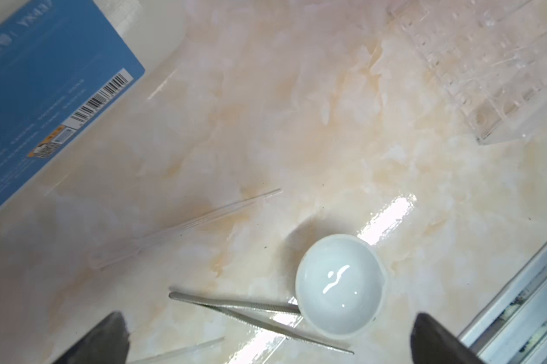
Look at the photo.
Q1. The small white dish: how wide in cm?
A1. 6.5 centimeters

